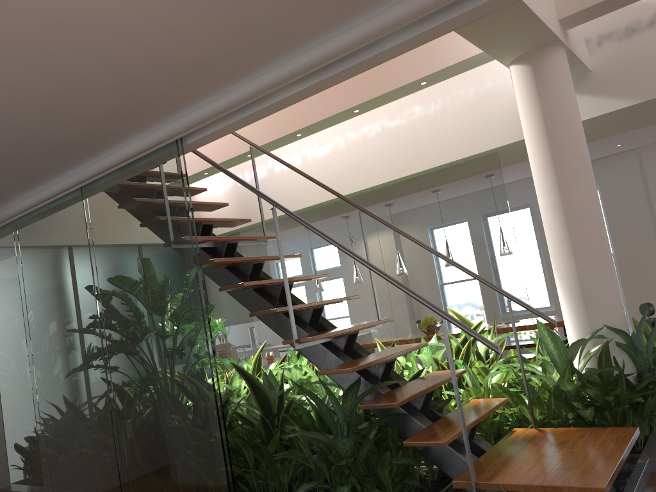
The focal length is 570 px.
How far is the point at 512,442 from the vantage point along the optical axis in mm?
2694

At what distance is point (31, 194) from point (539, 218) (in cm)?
725

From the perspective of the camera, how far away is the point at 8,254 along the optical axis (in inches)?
162

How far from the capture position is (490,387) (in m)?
3.45

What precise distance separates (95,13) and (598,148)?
19.7ft

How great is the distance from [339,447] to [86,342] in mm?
1815

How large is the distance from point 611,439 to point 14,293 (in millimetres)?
3865

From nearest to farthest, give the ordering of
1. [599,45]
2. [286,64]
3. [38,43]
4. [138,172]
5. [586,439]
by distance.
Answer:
[38,43] < [286,64] < [586,439] < [138,172] < [599,45]

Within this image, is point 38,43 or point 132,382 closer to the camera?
point 38,43

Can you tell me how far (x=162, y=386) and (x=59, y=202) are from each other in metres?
1.44

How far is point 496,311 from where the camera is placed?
14.7ft

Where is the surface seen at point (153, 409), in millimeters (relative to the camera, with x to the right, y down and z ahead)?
(-946, 884, 3079)

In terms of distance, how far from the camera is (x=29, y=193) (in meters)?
3.61

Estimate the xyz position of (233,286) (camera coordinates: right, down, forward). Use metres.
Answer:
(-0.51, 0.21, 3.05)

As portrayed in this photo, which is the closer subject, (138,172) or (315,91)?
(315,91)

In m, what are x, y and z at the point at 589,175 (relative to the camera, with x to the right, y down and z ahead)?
(1.50, -0.40, 3.25)

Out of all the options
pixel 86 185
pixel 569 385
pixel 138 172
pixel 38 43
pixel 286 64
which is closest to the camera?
pixel 38 43

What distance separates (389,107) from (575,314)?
2.42 meters

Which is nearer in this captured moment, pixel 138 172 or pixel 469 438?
pixel 469 438

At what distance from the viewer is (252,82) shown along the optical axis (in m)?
2.45

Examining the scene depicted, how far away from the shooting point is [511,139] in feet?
13.8

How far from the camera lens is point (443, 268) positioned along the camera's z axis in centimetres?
473

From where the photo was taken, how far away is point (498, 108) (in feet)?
14.0
